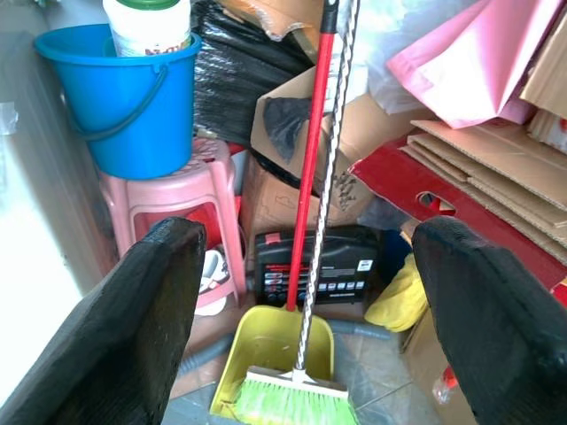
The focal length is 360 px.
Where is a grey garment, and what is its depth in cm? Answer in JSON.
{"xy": [286, 114], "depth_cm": 74.7}
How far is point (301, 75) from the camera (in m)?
0.851
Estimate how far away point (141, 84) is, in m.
0.588
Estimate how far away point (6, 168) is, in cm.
41.7
